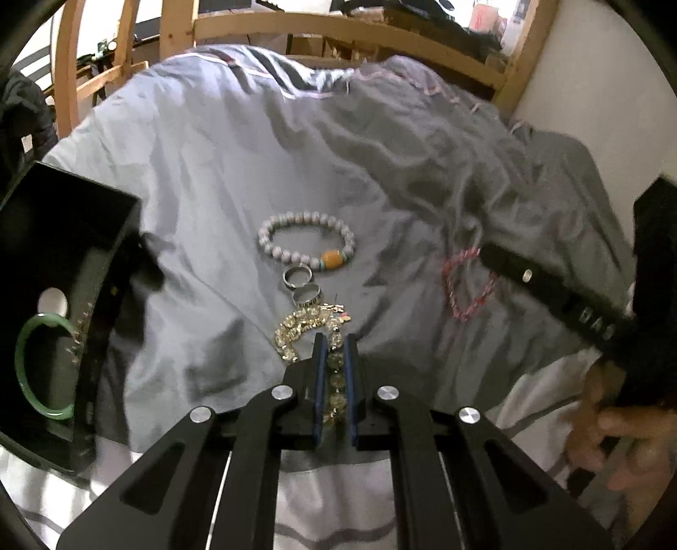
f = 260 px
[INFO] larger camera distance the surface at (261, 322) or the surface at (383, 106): The surface at (383, 106).
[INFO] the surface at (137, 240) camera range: 6 inches.
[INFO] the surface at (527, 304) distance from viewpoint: 7 inches.
